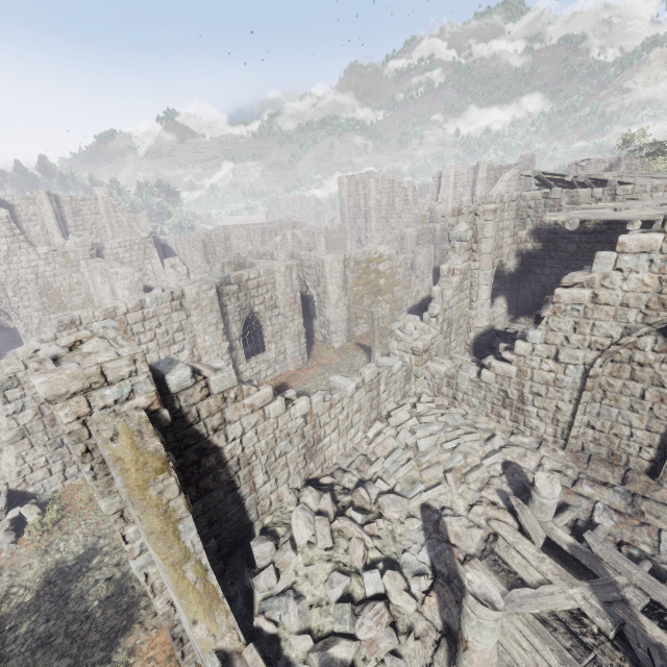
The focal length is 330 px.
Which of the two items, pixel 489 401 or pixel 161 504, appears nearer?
pixel 161 504

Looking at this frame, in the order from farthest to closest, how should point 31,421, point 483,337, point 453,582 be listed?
1. point 483,337
2. point 31,421
3. point 453,582

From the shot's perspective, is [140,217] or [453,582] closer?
[453,582]

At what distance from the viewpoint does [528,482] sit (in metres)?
8.89

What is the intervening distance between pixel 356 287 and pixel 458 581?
18104 millimetres

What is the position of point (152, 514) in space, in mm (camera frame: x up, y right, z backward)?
(-2669, -2669, -4922)

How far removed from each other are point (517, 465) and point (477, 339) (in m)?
6.91

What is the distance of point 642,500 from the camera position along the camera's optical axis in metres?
8.06

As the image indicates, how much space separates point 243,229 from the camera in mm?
40562

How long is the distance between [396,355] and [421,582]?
7392mm

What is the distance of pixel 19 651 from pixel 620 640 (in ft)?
41.9

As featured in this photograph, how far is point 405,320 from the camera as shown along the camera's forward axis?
42.8 ft

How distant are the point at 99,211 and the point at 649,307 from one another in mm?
44558

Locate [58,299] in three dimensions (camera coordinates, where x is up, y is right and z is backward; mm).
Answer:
(2783, -22567, -27406)

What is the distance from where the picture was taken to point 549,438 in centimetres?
1002

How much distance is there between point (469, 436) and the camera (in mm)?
9930

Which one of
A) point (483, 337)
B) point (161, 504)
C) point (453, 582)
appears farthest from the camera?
point (483, 337)

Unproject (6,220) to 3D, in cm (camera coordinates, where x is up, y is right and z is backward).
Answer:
(825, -2385, -2434)

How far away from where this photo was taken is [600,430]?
30.1 ft

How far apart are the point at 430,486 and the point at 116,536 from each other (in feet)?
32.8

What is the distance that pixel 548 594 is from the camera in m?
6.30

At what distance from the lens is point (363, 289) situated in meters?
23.4
